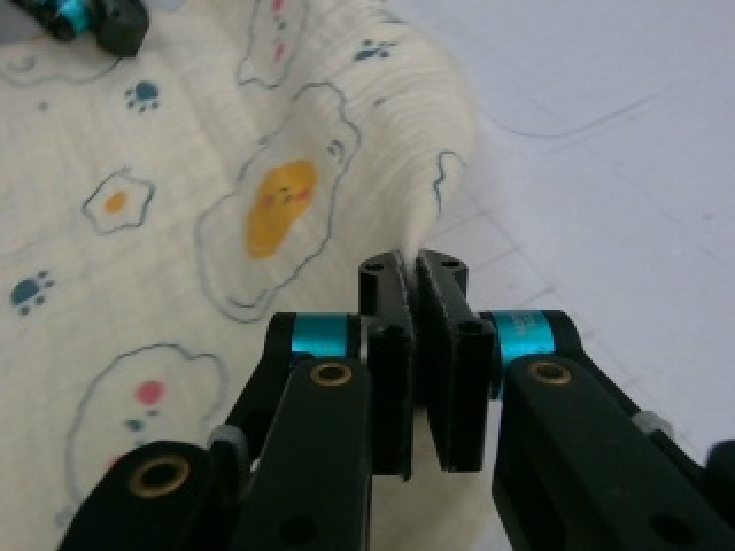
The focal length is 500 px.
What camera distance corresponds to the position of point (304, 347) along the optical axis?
0.09 meters

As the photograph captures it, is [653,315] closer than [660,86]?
Yes

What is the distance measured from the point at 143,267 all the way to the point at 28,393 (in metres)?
0.05

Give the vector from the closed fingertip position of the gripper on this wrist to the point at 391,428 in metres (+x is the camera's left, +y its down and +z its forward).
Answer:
(0.002, 0.019, -0.030)

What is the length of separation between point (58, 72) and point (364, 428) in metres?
0.26

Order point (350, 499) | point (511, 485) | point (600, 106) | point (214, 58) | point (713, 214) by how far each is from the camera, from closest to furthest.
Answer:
1. point (350, 499)
2. point (511, 485)
3. point (713, 214)
4. point (600, 106)
5. point (214, 58)

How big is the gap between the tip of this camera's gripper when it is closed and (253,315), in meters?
0.07

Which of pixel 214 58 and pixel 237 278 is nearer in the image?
pixel 237 278

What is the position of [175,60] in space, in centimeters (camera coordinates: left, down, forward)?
(9.4, -10.5, 24.2)

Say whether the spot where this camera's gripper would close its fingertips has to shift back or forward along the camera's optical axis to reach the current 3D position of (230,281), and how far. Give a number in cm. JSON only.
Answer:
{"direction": "forward", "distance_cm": 6.4}

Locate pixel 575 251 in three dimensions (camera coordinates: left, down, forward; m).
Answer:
(-0.075, -0.009, 0.182)

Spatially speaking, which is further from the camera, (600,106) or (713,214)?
(600,106)

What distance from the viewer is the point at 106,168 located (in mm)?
205

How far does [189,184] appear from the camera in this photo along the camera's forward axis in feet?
0.66

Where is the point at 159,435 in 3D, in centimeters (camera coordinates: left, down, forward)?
(6.3, 4.8, 14.9)

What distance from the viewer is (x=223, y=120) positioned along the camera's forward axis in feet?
0.72

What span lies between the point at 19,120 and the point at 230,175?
0.11 metres

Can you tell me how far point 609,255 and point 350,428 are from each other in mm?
151

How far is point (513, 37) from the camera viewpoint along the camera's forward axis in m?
0.25

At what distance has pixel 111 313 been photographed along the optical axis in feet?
0.56

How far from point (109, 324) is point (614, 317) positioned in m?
0.17

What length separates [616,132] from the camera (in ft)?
0.70

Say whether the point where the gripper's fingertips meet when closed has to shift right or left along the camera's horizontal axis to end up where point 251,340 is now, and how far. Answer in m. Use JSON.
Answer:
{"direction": "left", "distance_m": 0.045}

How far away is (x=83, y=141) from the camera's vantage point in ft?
0.70

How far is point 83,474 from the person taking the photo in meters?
0.14

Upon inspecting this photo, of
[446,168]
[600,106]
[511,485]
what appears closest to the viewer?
[511,485]

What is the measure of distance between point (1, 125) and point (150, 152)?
0.248 ft
